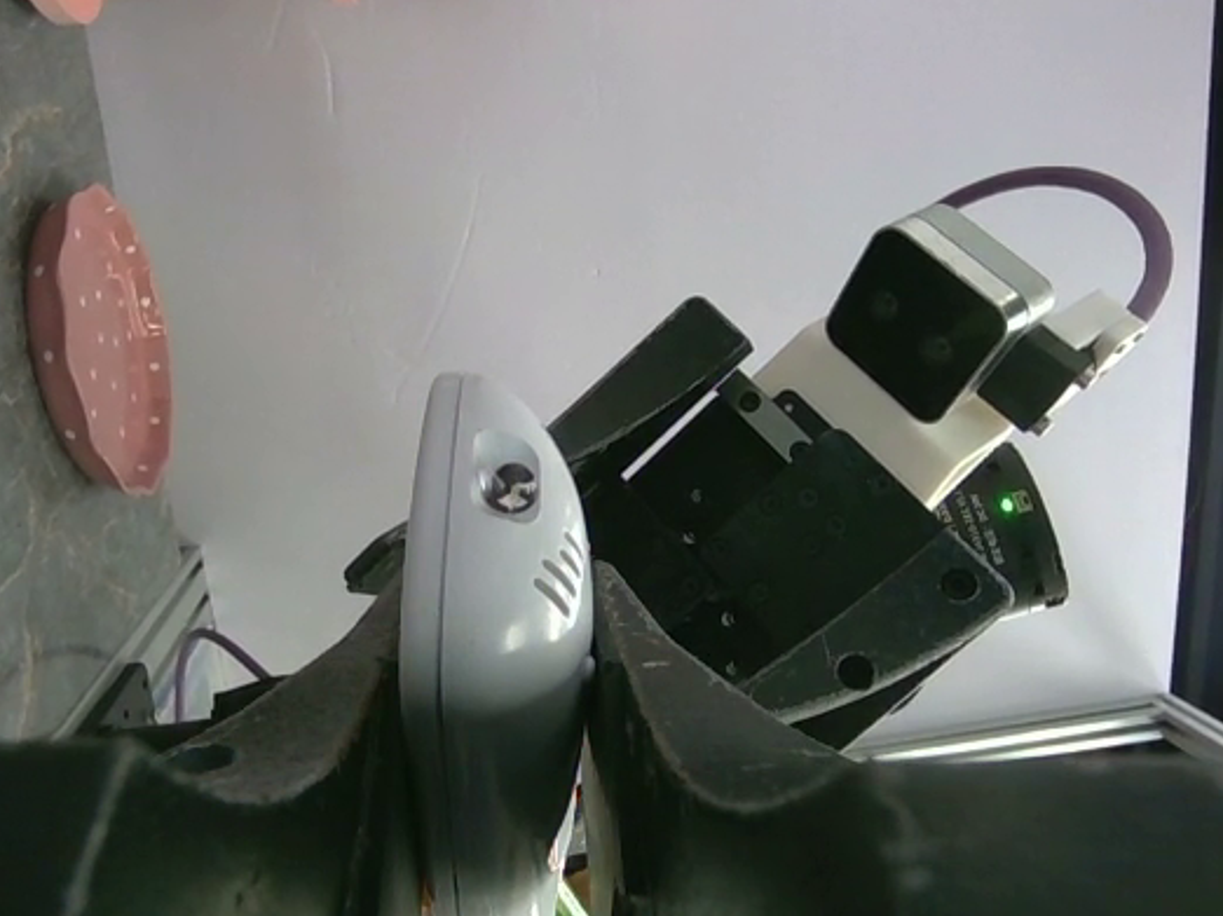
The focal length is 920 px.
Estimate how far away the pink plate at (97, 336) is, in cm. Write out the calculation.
Real span ≈ 17.7 cm
Opposite edges: (72, 197), (125, 489)
Apparent span = √((125 − 72)² + (489 − 197)²) = 297 px
Distance = focal length × real span ÷ apparent span = 920 × 17.7 ÷ 297 = 54.8 cm
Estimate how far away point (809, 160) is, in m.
0.767
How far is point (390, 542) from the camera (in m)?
0.195
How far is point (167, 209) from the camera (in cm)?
71.3
